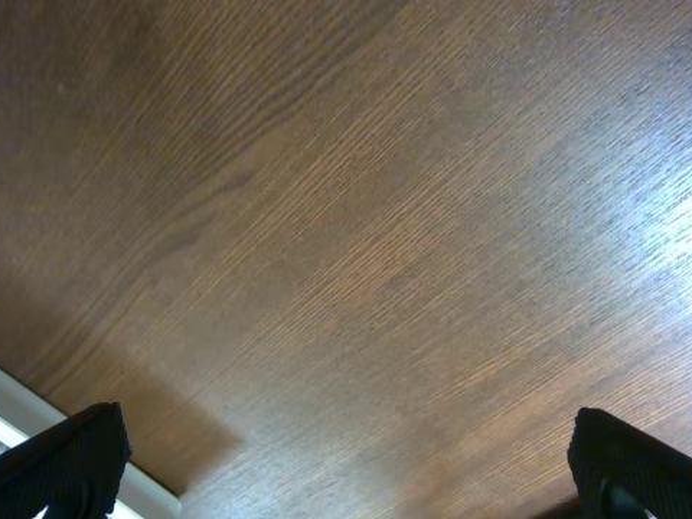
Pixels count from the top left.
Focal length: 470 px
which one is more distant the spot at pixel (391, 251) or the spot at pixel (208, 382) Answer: That's the spot at pixel (208, 382).
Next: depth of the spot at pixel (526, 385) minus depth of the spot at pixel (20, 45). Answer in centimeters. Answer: About 5.0 centimeters.
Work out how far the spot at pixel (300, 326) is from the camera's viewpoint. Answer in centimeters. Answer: Depth: 29.8 centimeters.
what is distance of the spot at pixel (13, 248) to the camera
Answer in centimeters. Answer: Estimated at 29.9 centimeters.
